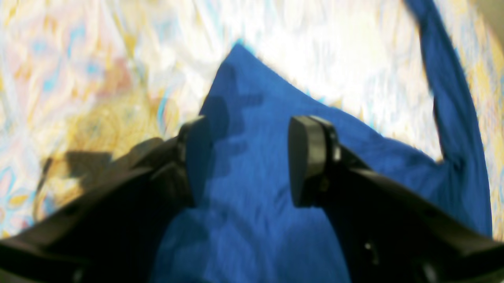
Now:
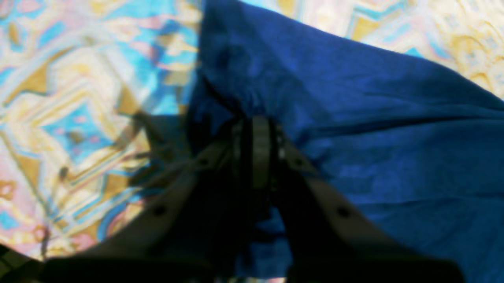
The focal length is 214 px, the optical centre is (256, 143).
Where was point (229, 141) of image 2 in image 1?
moved
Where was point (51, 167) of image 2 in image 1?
out of view
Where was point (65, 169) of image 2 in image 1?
out of view
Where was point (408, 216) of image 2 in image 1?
out of view
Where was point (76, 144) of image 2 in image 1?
out of view
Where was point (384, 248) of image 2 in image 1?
on the gripper
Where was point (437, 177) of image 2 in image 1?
out of view
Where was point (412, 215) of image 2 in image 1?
out of view
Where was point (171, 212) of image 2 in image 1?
on the gripper
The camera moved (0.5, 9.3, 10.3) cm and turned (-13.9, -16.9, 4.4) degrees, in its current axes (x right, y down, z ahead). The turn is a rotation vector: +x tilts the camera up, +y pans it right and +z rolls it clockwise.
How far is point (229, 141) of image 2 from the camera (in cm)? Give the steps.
Same point in image 1: it moved, so can't triangulate
Estimated depth ≈ 10.0 cm
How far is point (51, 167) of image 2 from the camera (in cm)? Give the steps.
Same point in image 1: out of view, so can't triangulate
Estimated depth ≈ 12.5 cm
